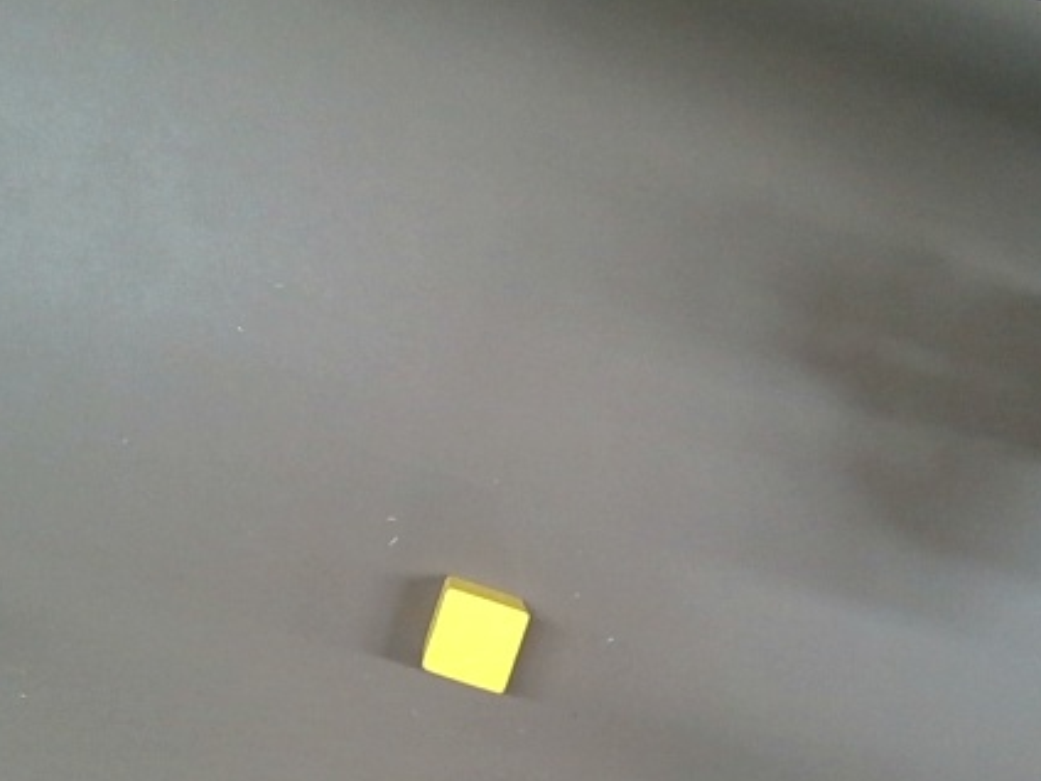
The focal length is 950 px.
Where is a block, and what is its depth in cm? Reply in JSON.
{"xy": [477, 637], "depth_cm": 53.7}
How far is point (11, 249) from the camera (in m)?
0.554
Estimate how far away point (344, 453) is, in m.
0.573
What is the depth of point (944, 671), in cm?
60.0
